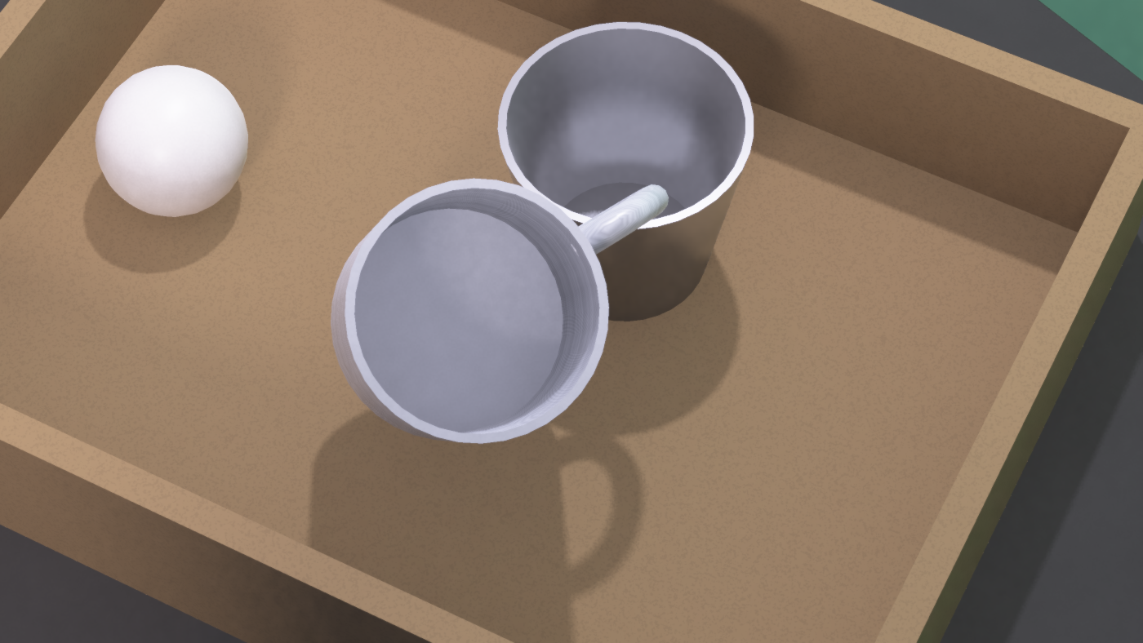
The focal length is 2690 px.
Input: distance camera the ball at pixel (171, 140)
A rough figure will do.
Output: roughly 0.98 m
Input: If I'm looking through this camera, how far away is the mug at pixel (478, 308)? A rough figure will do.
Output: roughly 0.93 m
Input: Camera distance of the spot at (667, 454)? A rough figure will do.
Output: roughly 0.97 m
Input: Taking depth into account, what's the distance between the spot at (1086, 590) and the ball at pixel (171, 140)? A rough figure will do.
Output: roughly 0.37 m
